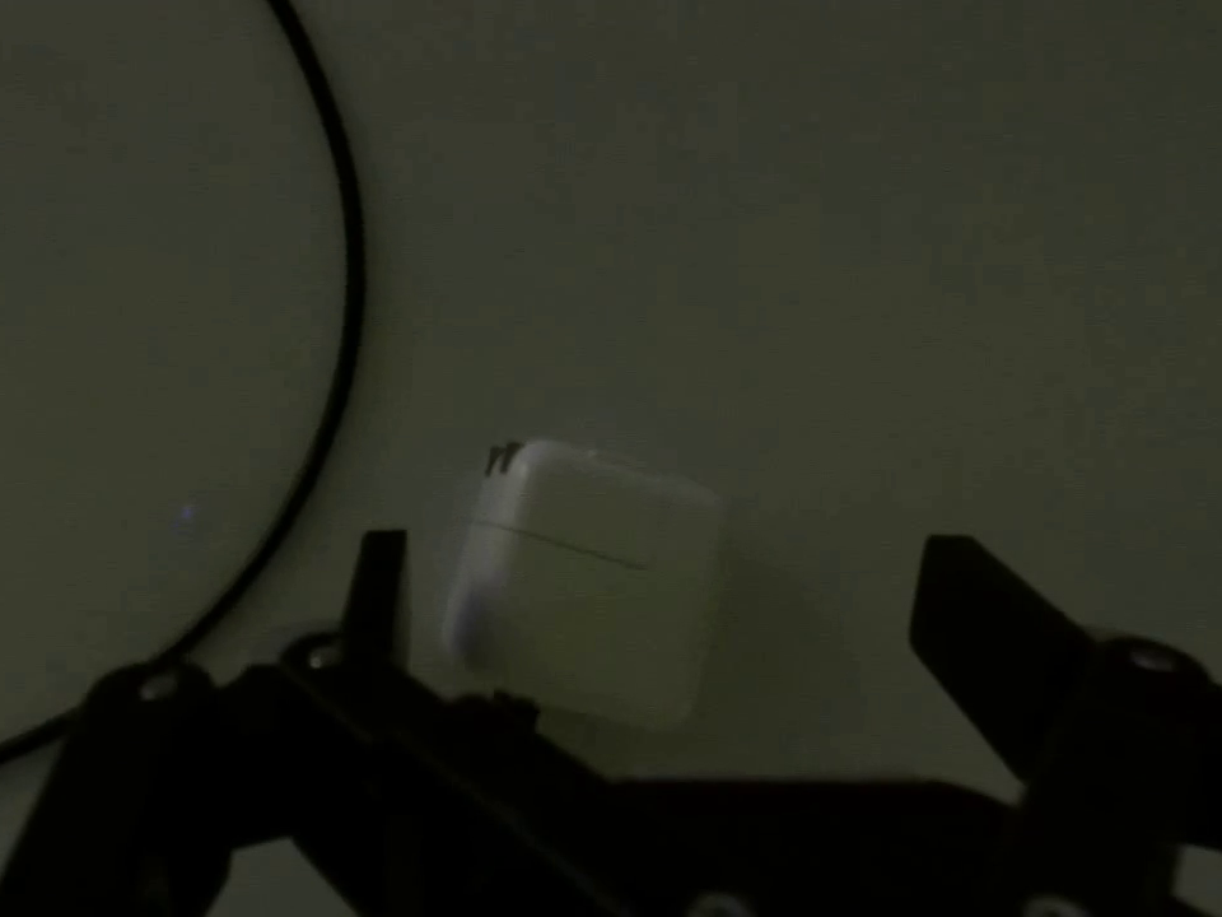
The true width of the white plug at 581,596 is 4.6 cm.
The depth of the white plug at 581,596 is 16.2 cm.
